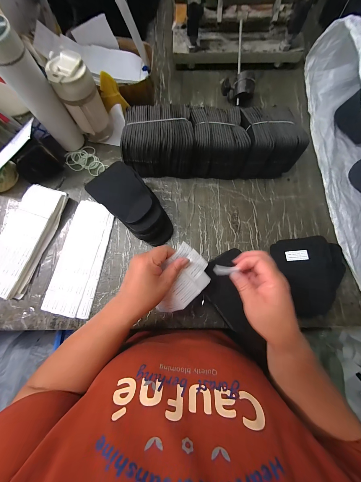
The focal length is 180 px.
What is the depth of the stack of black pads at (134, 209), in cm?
40.7
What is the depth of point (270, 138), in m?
0.369
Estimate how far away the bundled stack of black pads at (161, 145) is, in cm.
42.7
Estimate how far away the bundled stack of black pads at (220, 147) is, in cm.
42.6
